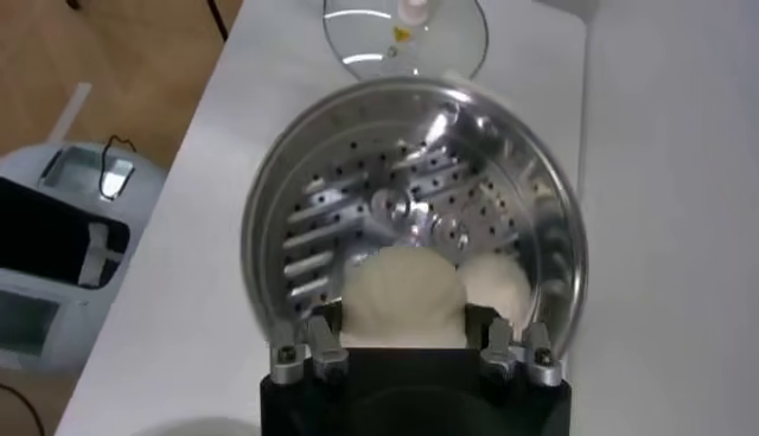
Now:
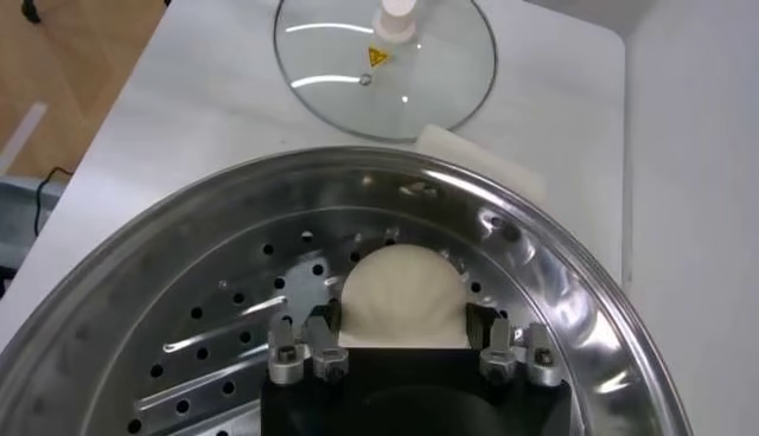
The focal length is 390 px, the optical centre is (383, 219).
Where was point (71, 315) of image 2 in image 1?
[279, 155]
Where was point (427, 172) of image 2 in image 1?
[449, 92]
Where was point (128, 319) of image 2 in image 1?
[287, 173]
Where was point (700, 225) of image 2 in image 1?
[624, 148]
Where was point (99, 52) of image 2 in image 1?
[134, 36]
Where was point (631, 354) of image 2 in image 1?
[554, 180]
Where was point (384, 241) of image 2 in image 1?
[418, 146]
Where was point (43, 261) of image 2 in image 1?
[180, 174]
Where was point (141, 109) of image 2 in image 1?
[234, 72]
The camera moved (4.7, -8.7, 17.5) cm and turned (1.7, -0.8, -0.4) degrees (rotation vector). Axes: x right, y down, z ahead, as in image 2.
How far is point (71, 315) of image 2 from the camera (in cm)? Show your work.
In image 1: (279, 155)
Lens distortion: small
With the camera's turn undone = (279, 155) rotated by (-1.7, 0.8, 0.4) degrees = (286, 166)
Disparity in x = 286 - 71 = 215 px
Pixels from centre = 286 - 383 = -97 px
Depth = (focal length · move right - pixels from centre · move ahead) / disparity = (390 · 4.7 - (-97) · 17.5) / 215 = (1833 - (-1697.5)) / 215 = 3530.5 / 215 = 16.4 cm
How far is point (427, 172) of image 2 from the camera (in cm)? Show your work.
In image 1: (449, 92)
Lens distortion: small
With the camera's turn undone = (449, 92) rotated by (-1.7, 0.8, 0.4) degrees = (455, 105)
Disparity in y = 105 - 172 = -67 px
Pixels from centre = 105 - 219 = -114 px
Depth = (focal length · move down - pixels from centre · move ahead) / disparity = (390 · (-8.7) - (-114) · 17.5) / (-67) = (-3393 - (-1995)) / (-67) = -1398 / (-67) = 20.9 cm
